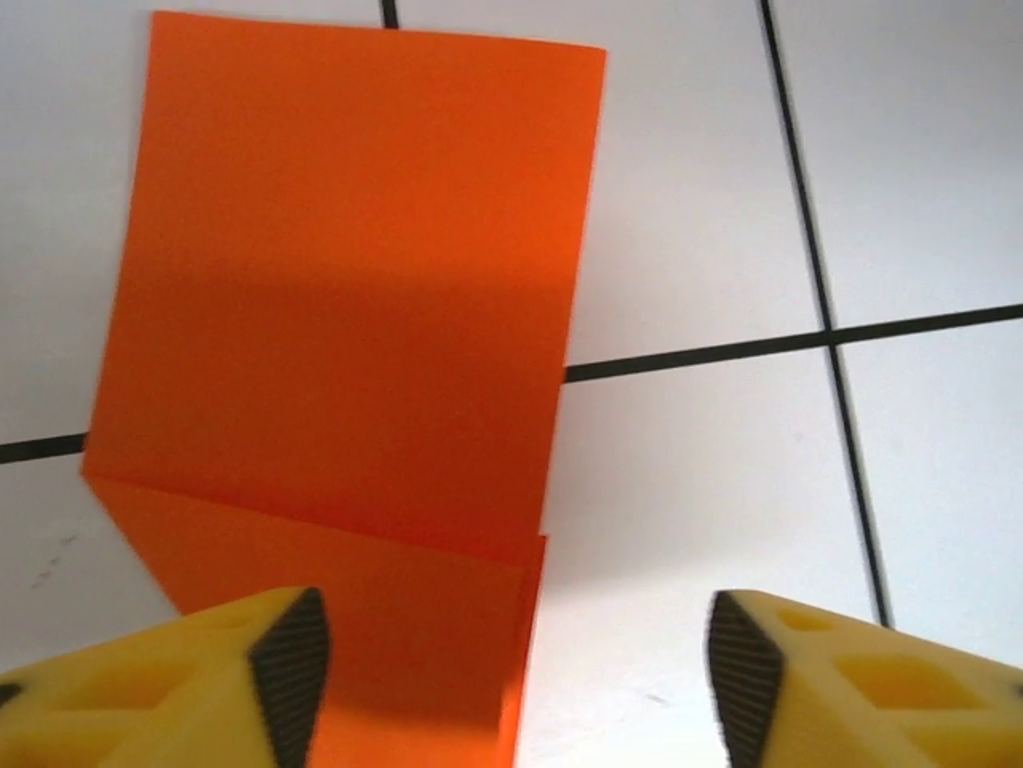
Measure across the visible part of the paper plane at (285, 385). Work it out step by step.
Actual size: about 9.7 cm
Edge pixels: (102, 362), (555, 420)
Size in pixels = sqrt((555 - 102)^2 + (420 - 362)^2) = 457 px
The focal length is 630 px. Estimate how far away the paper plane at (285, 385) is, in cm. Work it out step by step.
Depth = focal length * actual size / size in pixels = 630 * 9.7 / 457 = 13.4 cm
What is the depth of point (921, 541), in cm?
16.0
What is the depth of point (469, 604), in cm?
13.7
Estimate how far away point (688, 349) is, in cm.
15.4
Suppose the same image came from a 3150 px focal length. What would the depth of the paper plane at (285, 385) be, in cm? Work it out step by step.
Depth = focal length * actual size / size in pixels = 3150 * 9.7 / 457 = 66.9 cm
